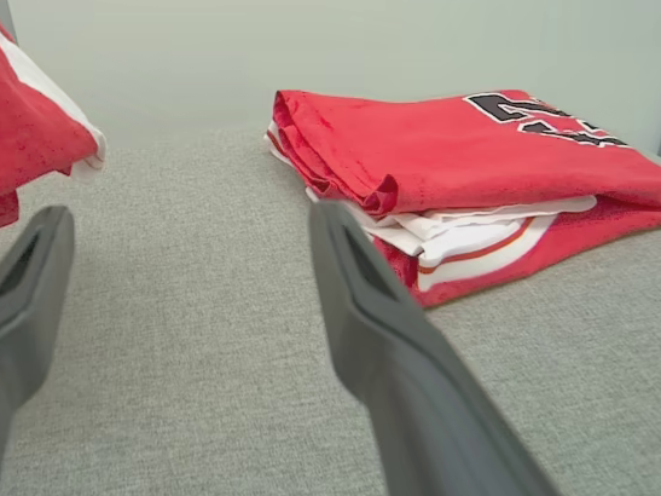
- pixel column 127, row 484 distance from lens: 22.4 centimetres.
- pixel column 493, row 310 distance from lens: 31.3 centimetres.
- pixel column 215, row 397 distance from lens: 25.8 centimetres.
